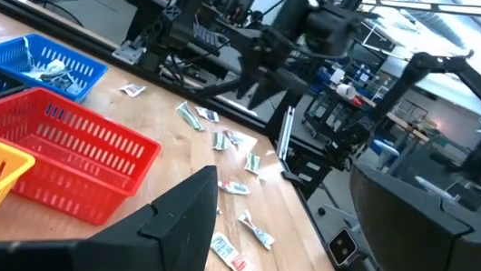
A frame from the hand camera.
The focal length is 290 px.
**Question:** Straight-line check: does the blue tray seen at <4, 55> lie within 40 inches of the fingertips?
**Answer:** Yes.

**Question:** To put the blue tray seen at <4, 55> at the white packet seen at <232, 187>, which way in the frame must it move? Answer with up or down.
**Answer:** Down.

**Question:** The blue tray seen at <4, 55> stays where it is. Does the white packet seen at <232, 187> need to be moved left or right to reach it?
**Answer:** Left.

